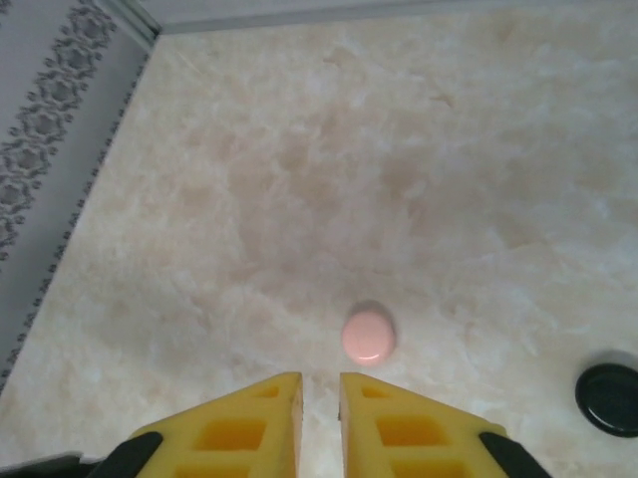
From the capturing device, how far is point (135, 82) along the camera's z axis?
28.33 inches

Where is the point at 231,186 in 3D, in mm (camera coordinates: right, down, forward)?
(-111, -72, 498)

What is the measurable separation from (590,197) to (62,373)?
0.645 metres

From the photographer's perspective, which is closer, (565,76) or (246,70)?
(565,76)

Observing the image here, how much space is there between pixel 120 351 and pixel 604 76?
0.605 meters

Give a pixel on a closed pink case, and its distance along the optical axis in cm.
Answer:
(368, 336), 35.4 cm

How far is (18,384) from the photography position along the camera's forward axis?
1.808ft

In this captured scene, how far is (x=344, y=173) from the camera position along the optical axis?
0.437 meters

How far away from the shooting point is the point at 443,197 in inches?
15.08

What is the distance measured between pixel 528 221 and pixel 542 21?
0.713 ft

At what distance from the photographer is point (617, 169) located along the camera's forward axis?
1.078ft

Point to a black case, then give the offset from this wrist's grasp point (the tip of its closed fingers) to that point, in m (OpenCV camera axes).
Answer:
(608, 399), offset (0.203, 0.075, 0.179)

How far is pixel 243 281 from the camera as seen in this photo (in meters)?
0.448

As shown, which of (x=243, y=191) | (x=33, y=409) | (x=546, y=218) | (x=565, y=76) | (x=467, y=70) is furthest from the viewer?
(x=33, y=409)

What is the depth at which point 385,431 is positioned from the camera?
0.071 metres

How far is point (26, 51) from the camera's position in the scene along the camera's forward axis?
56.9 cm

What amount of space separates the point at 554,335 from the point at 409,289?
0.123 m

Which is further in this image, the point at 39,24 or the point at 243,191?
the point at 39,24

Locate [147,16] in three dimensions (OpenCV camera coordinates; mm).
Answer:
(-303, -399, 681)
